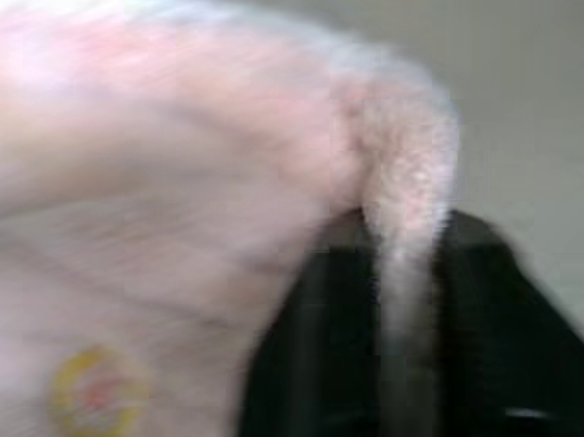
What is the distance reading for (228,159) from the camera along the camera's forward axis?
9.7cm

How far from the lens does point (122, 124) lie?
101mm

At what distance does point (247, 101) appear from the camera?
0.098 metres

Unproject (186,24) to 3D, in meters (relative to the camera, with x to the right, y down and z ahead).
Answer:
(-0.018, -0.032, 0.104)

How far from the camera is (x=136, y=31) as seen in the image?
0.105 meters

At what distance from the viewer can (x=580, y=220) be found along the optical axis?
9.9 centimetres

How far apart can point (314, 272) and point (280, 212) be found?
0.021 meters

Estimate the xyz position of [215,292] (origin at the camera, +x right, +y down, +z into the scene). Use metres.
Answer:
(-0.011, 0.011, 0.094)

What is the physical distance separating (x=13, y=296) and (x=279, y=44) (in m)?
0.056

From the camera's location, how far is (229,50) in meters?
0.101

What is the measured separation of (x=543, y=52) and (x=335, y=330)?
0.070 meters

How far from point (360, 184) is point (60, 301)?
48mm

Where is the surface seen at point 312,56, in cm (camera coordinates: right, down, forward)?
(0.3, -2.6, 9.9)

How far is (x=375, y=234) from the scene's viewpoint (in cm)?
8.2

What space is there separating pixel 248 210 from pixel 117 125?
0.085 feet

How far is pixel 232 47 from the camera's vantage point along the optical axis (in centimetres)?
10.1

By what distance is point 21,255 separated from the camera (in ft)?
0.329
